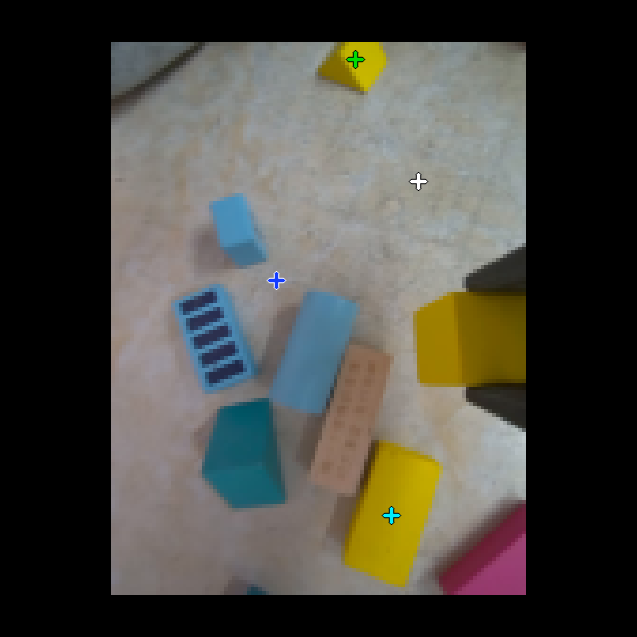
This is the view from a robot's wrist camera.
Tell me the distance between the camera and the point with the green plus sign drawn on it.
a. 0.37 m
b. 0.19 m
b.

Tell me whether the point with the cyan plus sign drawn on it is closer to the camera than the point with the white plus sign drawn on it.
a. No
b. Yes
b.

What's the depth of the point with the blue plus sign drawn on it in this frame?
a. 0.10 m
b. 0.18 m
b.

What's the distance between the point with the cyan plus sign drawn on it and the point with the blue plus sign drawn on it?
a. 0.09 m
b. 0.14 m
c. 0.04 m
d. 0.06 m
b.

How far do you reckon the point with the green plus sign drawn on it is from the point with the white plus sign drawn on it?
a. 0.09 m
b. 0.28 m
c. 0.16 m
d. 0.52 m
a.

